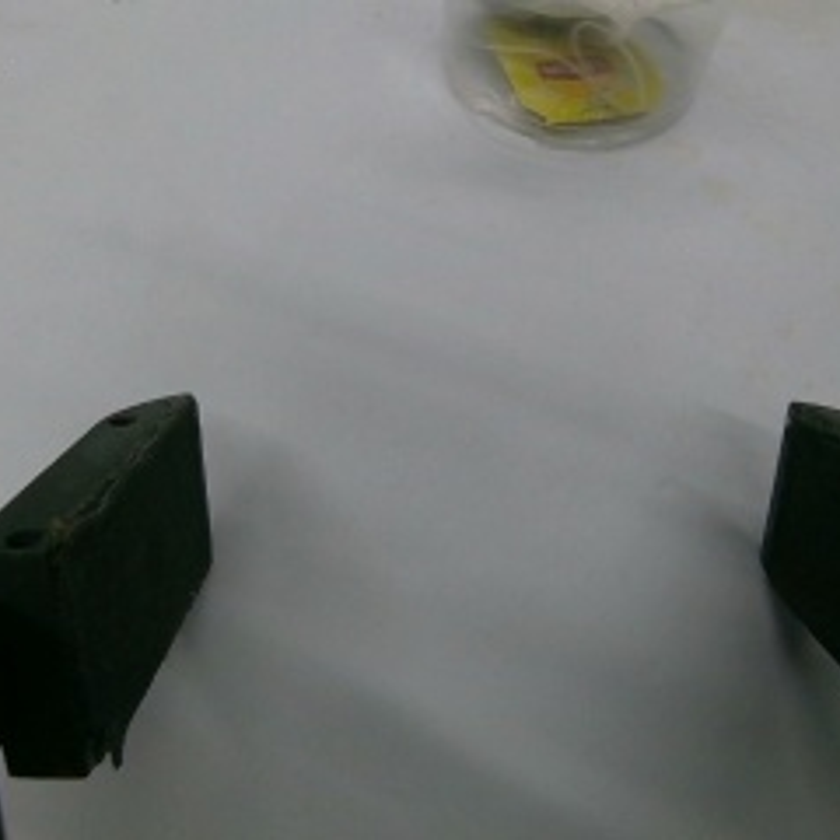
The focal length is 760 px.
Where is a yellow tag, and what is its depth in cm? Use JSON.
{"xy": [579, 75], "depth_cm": 14.6}
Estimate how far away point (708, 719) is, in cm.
9.3
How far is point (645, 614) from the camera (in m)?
0.099
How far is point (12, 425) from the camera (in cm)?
11.1
